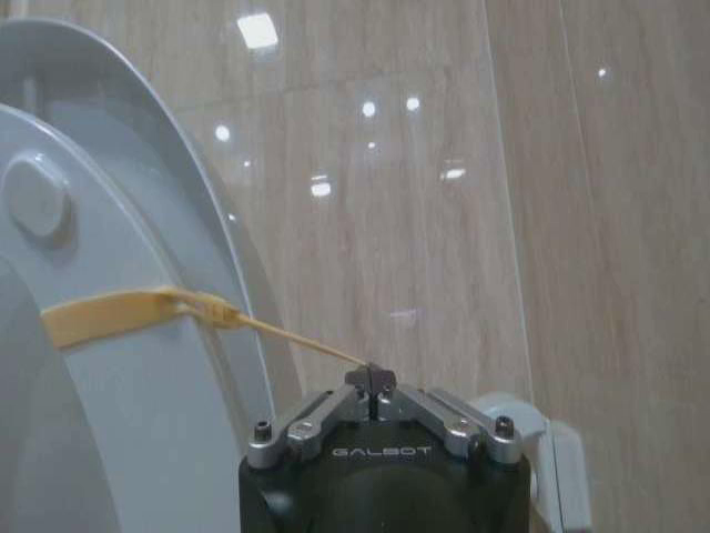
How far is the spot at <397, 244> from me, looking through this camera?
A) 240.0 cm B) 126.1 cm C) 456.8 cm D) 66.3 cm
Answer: D
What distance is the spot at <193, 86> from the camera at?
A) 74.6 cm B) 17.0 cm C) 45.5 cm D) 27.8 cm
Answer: A
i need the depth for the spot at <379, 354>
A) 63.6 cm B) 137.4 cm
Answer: A
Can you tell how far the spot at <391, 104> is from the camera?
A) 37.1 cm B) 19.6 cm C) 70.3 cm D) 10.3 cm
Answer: C
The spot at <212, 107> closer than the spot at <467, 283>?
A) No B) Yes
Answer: A
